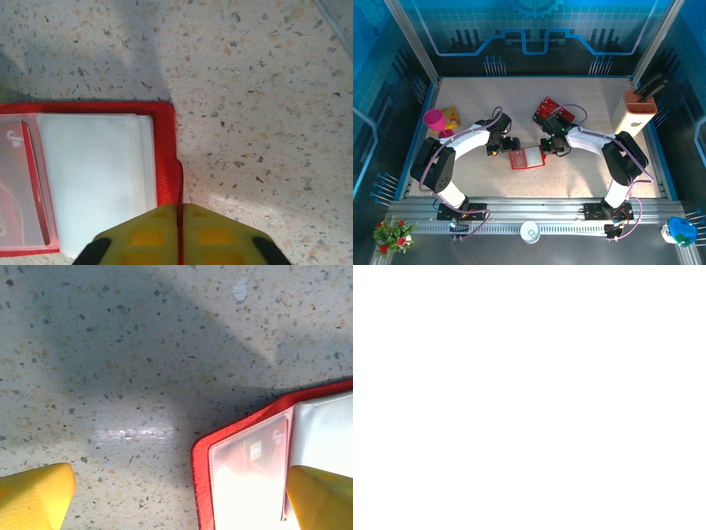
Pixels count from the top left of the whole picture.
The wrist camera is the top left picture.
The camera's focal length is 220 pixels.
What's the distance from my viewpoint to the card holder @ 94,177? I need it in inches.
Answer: 4.7
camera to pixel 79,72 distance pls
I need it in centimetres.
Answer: 11.9
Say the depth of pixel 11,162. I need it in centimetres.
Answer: 13.3
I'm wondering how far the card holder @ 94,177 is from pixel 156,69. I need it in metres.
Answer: 0.068
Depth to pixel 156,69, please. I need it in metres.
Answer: 0.106
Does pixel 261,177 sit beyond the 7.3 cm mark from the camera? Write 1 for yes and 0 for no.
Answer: 1
